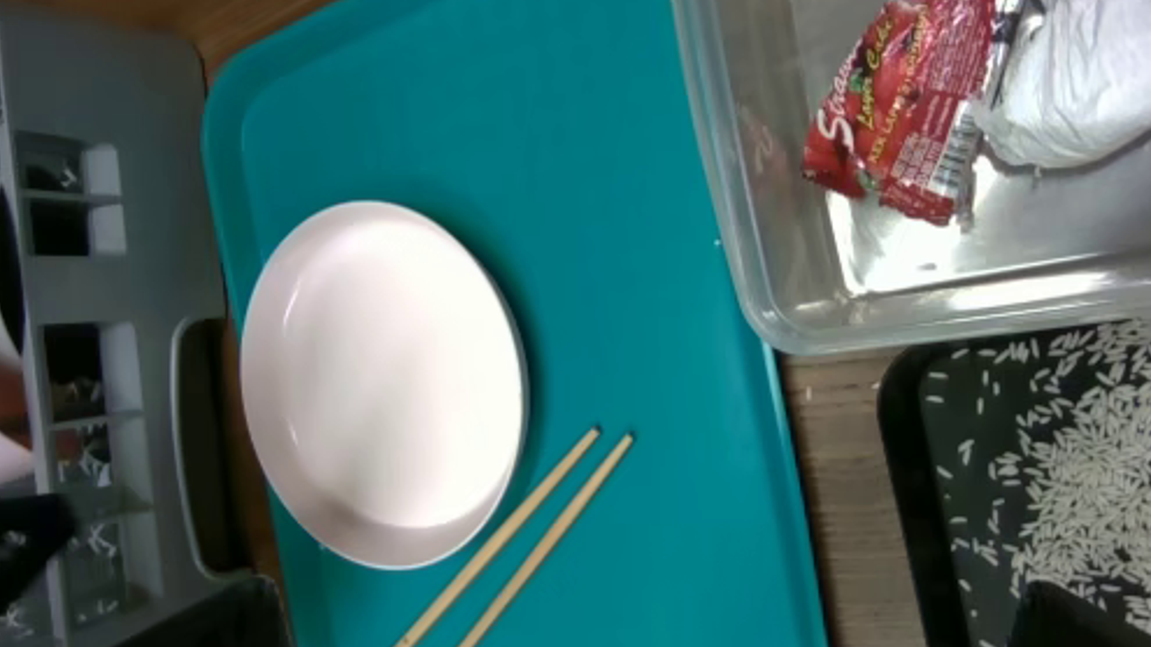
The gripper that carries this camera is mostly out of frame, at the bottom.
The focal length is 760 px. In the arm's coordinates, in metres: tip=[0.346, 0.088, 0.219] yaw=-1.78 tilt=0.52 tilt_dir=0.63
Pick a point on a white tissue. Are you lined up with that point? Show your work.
White tissue: at (1107, 66)
Spot straight below the gripper: (866, 385)
Offset right in the image: about 0.072 m
Offset up in the image: about 0.107 m
Image right, in the arm's axes = (cos(yaw), sin(yaw)) = (cos(-1.78), sin(-1.78)) = (-0.208, -0.978)
Image up, in the arm's axes = (-sin(yaw), cos(yaw)) = (0.978, -0.208)
Move = offset right * image right + offset up * image up = 0.072 * (-0.208, -0.978) + 0.107 * (0.978, -0.208) = (0.090, -0.093) m
Goal = tip + move = (0.346, 0.088) + (0.090, -0.093) = (0.436, -0.005) m
Distance to move = sqrt(0.090^2 + (-0.093)^2) = 0.129 m
Lined up (within 0.02 m)? 0.129 >= 0.02, so no
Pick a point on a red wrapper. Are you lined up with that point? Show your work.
Red wrapper: at (891, 138)
Spot straight below the gripper: (866, 385)
Offset right in the image: about 0.009 m
Offset up in the image: about 0.093 m
Image right, in the arm's axes = (cos(yaw), sin(yaw)) = (cos(-1.78), sin(-1.78)) = (-0.208, -0.978)
Image up, in the arm's axes = (-sin(yaw), cos(yaw)) = (0.978, -0.208)
Move = offset right * image right + offset up * image up = 0.009 * (-0.208, -0.978) + 0.093 * (0.978, -0.208) = (0.089, -0.028) m
Goal = tip + move = (0.346, 0.088) + (0.089, -0.028) = (0.435, 0.060) m
Distance to move = sqrt(0.089^2 + (-0.028)^2) = 0.093 m
Lined up (within 0.02 m)? 0.093 >= 0.02, so no
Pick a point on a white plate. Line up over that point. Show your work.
White plate: at (384, 373)
Spot straight below the gripper: (866, 385)
Offset right in the image: about -0.249 m
Offset up in the image: about -0.011 m
Image right, in the arm's axes = (cos(yaw), sin(yaw)) = (cos(-1.78), sin(-1.78)) = (-0.208, -0.978)
Image up, in the arm's axes = (-sin(yaw), cos(yaw)) = (0.978, -0.208)
Move = offset right * image right + offset up * image up = -0.249 * (-0.208, -0.978) + (-0.011) * (0.978, -0.208) = (0.041, 0.246) m
Goal = tip + move = (0.346, 0.088) + (0.041, 0.246) = (0.387, 0.334) m
Distance to move = sqrt(0.041^2 + 0.246^2) = 0.249 m
Already lined up (within 0.02 m)? 0.249 >= 0.02, so no
